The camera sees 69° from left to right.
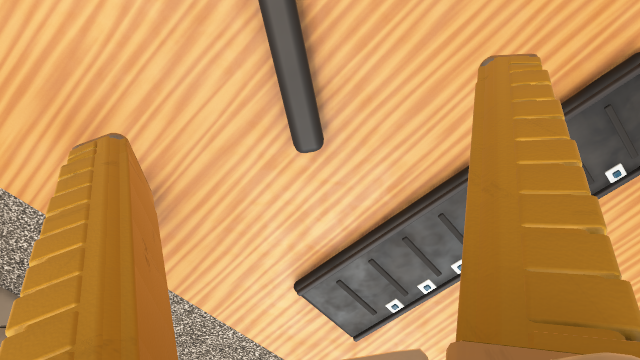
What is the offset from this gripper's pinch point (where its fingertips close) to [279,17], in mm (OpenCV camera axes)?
(-33, -136, 272)

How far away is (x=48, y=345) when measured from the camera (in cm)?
7.8

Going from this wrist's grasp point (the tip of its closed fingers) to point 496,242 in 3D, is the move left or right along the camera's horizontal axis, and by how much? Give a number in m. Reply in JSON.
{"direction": "right", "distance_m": 0.035}

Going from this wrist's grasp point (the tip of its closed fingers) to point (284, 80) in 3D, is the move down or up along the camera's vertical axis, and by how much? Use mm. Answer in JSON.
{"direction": "up", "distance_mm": 83}

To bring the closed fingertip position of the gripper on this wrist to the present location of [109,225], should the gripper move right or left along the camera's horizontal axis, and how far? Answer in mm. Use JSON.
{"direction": "left", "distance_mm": 44}

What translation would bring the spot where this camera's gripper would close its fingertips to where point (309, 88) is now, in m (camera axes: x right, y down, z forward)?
(-0.006, -0.077, 0.313)

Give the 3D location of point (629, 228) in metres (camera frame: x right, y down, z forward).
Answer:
(0.415, 0.065, 0.624)

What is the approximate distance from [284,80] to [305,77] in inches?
0.85

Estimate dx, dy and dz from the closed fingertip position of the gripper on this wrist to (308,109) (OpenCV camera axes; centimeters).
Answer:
(-0.7, -5.6, 32.1)

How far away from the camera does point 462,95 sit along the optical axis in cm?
51.7

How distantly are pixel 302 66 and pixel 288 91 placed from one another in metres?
0.030

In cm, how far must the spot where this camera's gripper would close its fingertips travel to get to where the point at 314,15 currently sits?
33.3

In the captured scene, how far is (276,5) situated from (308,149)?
0.506ft

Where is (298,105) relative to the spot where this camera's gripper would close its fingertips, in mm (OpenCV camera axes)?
(-17, -60, 318)

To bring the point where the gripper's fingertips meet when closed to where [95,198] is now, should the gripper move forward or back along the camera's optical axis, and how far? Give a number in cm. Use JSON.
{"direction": "back", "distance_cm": 4.6}

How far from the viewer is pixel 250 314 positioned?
26.67 inches

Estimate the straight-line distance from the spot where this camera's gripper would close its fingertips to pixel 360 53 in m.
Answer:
0.344

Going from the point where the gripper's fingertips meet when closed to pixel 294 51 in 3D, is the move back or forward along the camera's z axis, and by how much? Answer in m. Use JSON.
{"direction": "forward", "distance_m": 0.289}

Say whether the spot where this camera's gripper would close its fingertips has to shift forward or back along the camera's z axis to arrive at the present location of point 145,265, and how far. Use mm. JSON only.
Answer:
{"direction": "back", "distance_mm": 59}

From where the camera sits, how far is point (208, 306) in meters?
0.666
